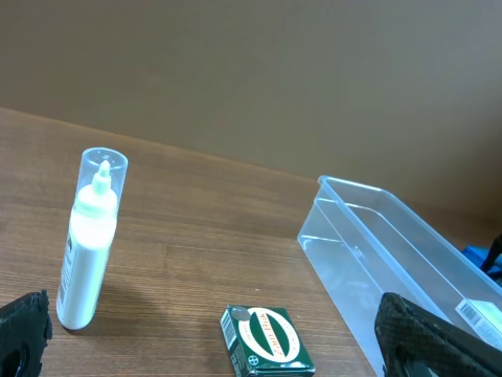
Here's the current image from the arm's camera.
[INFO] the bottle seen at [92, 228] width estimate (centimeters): 3
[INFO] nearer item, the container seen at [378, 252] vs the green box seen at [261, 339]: green box
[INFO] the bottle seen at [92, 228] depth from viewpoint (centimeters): 22
